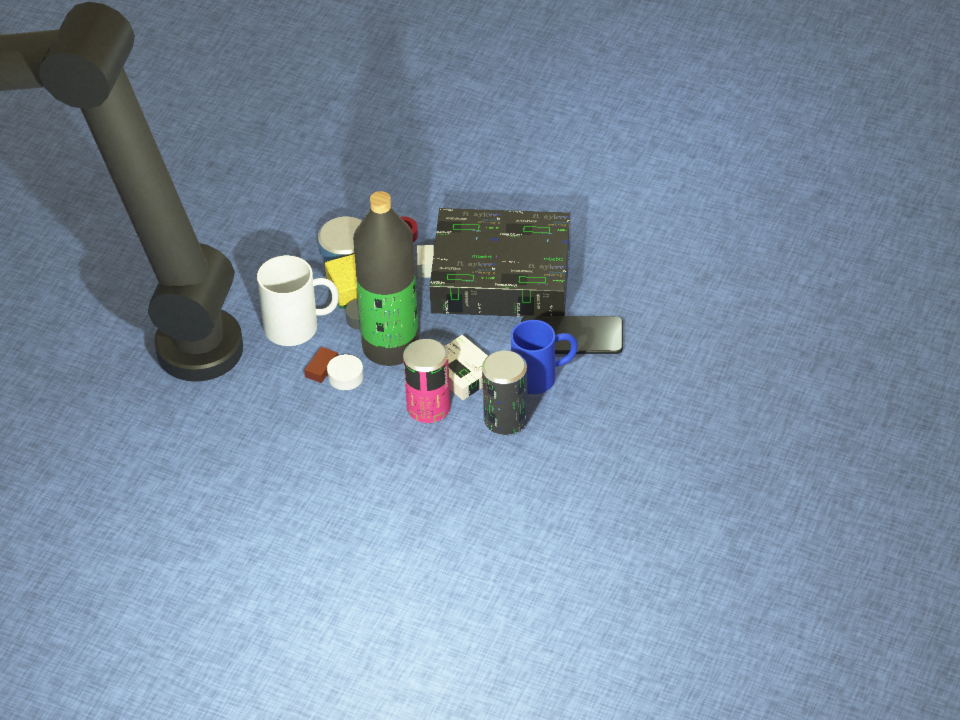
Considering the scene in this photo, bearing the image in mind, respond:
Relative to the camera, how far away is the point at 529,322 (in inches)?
165.78

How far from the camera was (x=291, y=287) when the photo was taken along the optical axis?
4337 millimetres

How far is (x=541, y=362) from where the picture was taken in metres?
4.187

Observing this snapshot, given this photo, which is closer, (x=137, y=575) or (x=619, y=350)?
(x=137, y=575)

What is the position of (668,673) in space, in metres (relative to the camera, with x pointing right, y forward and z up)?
(0.260, 3.873, -0.433)

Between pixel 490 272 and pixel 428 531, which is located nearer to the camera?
pixel 428 531

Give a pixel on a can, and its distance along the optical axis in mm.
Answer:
(427, 380), 4126 mm

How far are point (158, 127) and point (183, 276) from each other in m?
0.589

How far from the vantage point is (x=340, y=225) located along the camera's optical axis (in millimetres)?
4445

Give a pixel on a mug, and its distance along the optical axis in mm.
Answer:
[290,300], 4245 mm

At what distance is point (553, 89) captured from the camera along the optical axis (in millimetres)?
4705

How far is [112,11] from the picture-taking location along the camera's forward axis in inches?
153.79

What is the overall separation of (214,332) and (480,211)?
1.572 ft

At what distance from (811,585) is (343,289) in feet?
2.903

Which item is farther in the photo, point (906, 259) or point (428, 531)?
point (906, 259)

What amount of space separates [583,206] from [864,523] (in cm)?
77.4

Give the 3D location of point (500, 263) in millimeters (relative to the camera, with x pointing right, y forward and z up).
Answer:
(32, 4341, 149)

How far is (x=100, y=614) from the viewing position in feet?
13.021

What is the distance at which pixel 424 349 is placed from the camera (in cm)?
413.6
